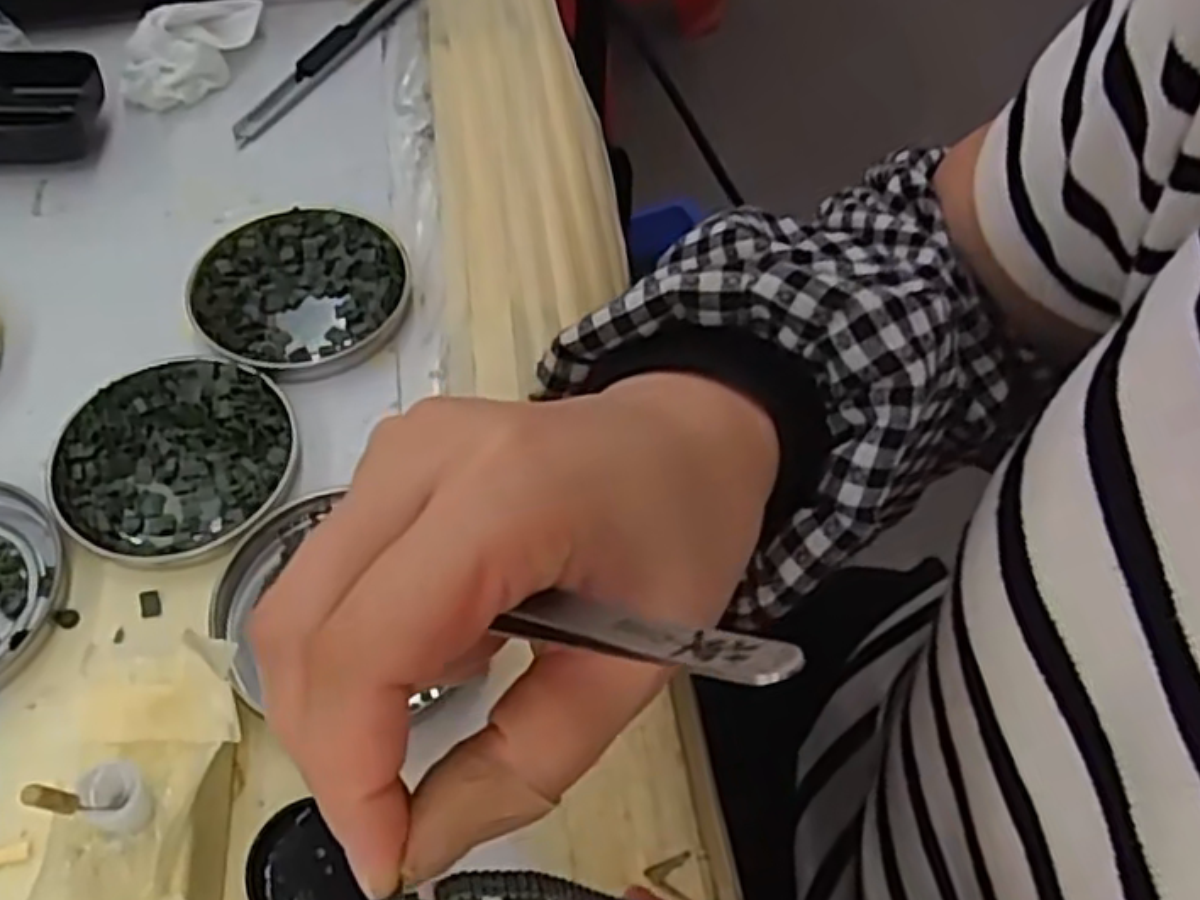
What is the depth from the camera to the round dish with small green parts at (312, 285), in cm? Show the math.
Edges: (186, 293), (410, 293)
Actual size parallel to the image plane ≈ 8.2 cm
Apparent size = 410 - 186 = 224 px
Focal length ≈ 1010 px
Depth = focal length * actual size / apparent size = 1010 * 8.2 / 224 = 37.0 cm
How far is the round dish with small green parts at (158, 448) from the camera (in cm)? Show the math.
Edges: (50, 461), (298, 461)
Actual size parallel to the image plane ≈ 8.1 cm
Apparent size = 298 - 50 = 248 px
Depth = focal length * actual size / apparent size = 1010 * 8.1 / 248 = 33.0 cm
